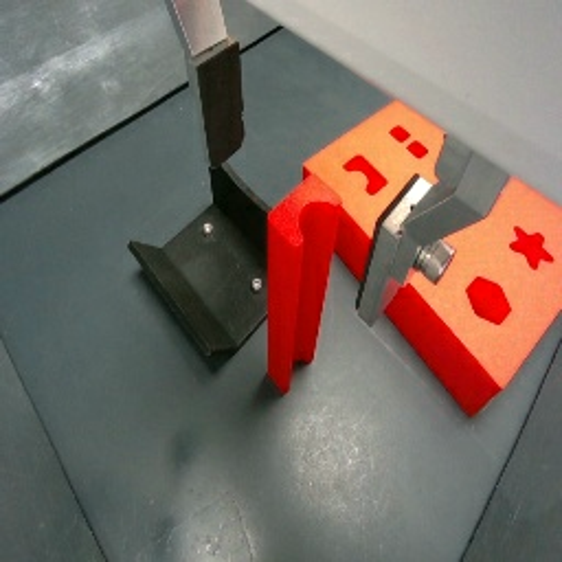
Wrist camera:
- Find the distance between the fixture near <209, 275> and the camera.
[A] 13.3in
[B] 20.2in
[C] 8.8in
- A
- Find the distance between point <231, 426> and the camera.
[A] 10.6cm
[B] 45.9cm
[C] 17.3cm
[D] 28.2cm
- D
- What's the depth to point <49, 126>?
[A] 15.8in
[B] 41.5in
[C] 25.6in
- A
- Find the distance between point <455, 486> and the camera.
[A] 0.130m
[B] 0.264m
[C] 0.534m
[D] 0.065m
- B
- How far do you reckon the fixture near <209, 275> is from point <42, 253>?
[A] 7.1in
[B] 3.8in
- A
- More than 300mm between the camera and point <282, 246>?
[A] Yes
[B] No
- B
